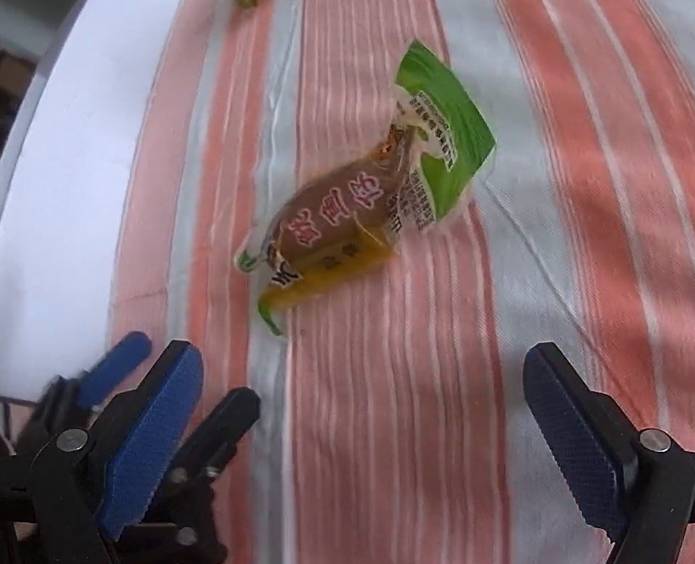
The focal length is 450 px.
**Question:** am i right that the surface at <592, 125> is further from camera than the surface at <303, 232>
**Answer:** Nope.

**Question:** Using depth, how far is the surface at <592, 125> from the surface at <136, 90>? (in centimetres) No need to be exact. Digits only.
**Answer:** 39

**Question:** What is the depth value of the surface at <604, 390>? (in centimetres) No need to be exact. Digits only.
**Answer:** 10

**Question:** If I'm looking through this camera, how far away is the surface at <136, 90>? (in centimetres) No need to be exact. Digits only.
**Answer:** 36

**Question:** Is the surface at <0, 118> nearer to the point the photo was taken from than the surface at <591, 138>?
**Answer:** Nope.

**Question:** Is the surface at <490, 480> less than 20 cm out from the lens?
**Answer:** Yep.

